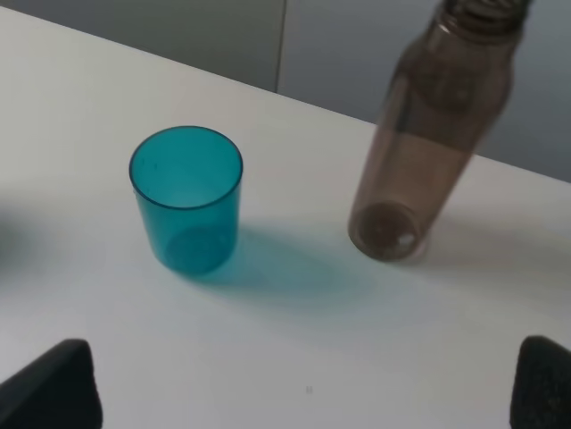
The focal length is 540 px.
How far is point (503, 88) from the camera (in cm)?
29.5
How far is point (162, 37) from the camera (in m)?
0.715
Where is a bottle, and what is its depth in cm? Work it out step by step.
Location: (428, 144)
Opposite edges: (383, 106), (481, 139)
Size in pixels = √((481 − 383)² + (139 − 106)²) = 103 px
Real size ≈ 6.1 cm
Distance = focal length × real size / size in pixels = 540 × 6.1 / 103 = 32.0 cm
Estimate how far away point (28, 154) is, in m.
0.462
